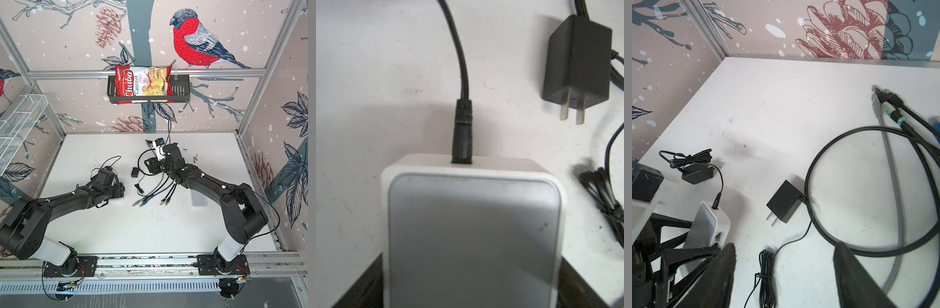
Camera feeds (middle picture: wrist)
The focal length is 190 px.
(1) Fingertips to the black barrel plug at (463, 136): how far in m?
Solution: 0.057 m.
